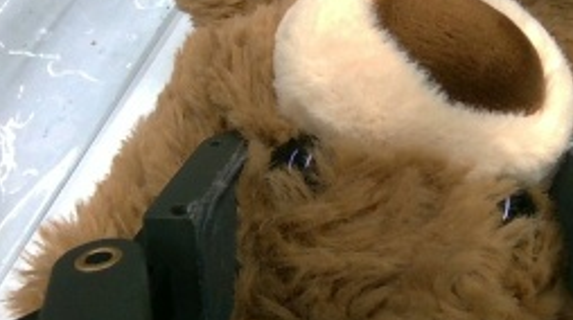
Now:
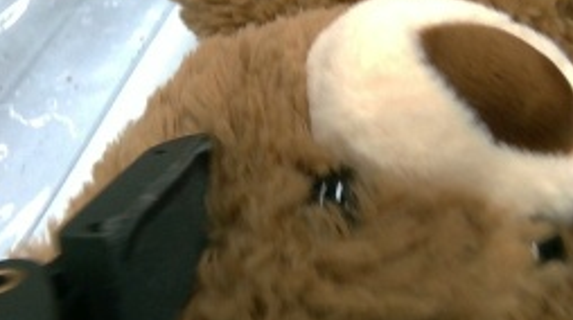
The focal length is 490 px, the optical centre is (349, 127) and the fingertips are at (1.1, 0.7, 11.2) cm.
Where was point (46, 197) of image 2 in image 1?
[70, 163]
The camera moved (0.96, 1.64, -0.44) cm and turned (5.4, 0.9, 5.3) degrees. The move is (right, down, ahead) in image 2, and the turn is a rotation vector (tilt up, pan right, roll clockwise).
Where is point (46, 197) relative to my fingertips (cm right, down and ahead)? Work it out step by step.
Same point in image 1: (70, 163)
Lens distortion: small
Without the rotation = (70, 163) rotated by (-5.4, -0.9, -5.3) degrees = (62, 237)
Disparity in y = 237 − 197 = 40 px
Pixels from centre = 237 − 127 = 110 px
Depth = (focal length × move down − pixels from centre × move ahead) ÷ disparity = (490 × 1.64 − 110 × (-0.44)) ÷ 40 = (803.6 − (-48.4)) ÷ 40 = 852 ÷ 40 = 21.3 cm
Right of the camera = (x − centre x) × depth ÷ focal length = (46 − 349) × 21.3 ÷ 490 = -13.2 cm
Down from the camera = (y − centre y) × depth ÷ focal length = (197 − 127) × 21.3 ÷ 490 = 3.0 cm
Offset = (right, down, depth) − fingertips = (-13.2, 3.0, 21.3) − (1.1, 0.7, 11.2) = (-14.3, 2.3, 10.1) cm
If I closed now, would that point be between the fingertips? no
